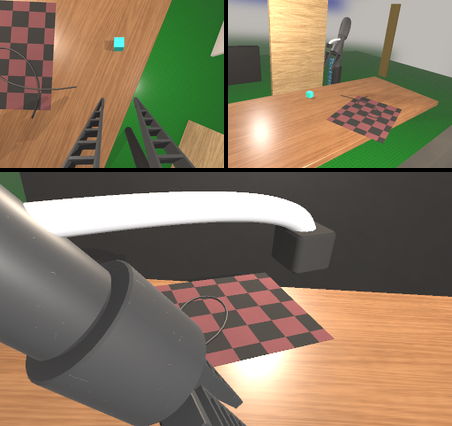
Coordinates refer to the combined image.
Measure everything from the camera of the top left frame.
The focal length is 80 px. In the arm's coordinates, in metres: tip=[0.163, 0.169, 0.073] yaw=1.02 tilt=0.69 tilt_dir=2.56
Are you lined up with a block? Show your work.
Block: pixel (118, 44)
Going straight down, the gripper lands at: (114, 92)
Offset right in the picture ≈ 0.013 m
Offset up in the picture ≈ 0.144 m
Picture right, in the arm's axes = (cos(yaw), sin(yaw)) = (cos(1.02), sin(1.02)) = (0.523, 0.852)
Picture up, in the arm's axes = (-sin(yaw), cos(yaw)) = (-0.852, 0.523)
Move = offset right * picture right + offset up * picture up = 0.013 * (0.523, 0.852) + 0.144 * (-0.852, 0.523) = (-0.116, 0.086) m
New position = tip + move = (0.163, 0.169) + (-0.116, 0.086) = (0.047, 0.255) m
Length of the move = sqrt((-0.116)^2 + 0.086^2) = 0.144 m
Lined up (within 0.02 m)? 0.144 >= 0.02, so no
